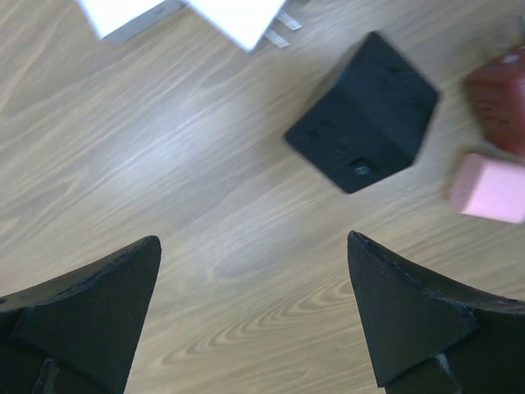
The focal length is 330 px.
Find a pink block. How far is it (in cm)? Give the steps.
Pixel: (489, 190)
Endpoints: (484, 218), (495, 158)
Span in pixels = sqrt((495 - 484)**2 + (218 - 158)**2) = 61 px
Physical span ~ 4.4 cm
Depth = focal length * physical span / span in pixels = 330 * 4.4 / 61 = 23.8 cm
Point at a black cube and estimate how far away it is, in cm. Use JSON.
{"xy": [361, 123], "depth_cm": 16.2}
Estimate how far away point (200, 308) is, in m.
0.32
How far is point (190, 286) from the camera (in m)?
0.31
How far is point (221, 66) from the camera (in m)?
0.24
